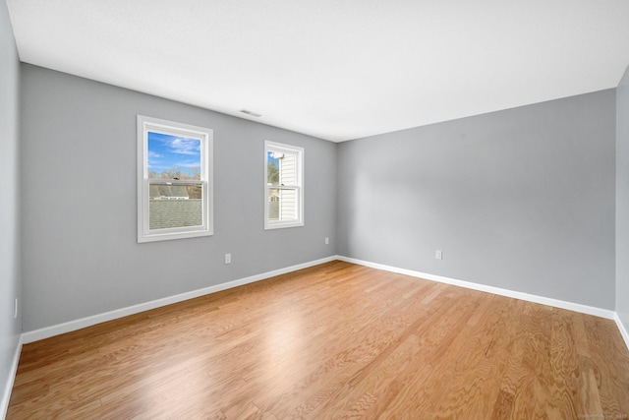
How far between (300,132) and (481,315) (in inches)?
146

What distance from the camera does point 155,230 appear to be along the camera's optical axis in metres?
3.04

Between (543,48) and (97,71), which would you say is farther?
(97,71)

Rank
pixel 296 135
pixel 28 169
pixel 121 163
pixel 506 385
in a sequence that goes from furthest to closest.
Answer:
pixel 296 135, pixel 121 163, pixel 28 169, pixel 506 385

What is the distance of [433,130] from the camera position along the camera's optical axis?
158 inches

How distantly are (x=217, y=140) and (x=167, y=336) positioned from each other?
2399 mm

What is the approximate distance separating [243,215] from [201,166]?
2.90ft

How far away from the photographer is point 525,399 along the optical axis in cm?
163

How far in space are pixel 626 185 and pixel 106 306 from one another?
5121mm

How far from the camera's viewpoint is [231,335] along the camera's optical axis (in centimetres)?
237

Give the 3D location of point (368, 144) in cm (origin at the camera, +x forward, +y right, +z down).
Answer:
(486, 101, -124)

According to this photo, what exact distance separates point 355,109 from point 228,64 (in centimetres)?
172

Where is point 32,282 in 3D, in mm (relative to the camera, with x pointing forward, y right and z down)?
(2275, -2481, 641)

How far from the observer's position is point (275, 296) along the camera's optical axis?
11.0 feet

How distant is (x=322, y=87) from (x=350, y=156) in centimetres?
251

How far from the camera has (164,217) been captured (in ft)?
10.3

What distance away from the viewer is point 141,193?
2855mm

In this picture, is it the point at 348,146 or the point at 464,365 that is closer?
the point at 464,365

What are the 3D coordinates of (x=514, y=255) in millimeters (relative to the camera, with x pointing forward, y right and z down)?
(3340, 2586, 585)

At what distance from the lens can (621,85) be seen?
2.52 metres

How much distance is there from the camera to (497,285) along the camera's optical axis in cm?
346

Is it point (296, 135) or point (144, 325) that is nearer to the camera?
point (144, 325)

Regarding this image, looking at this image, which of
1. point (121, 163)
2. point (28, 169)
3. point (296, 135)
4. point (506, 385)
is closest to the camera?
point (506, 385)
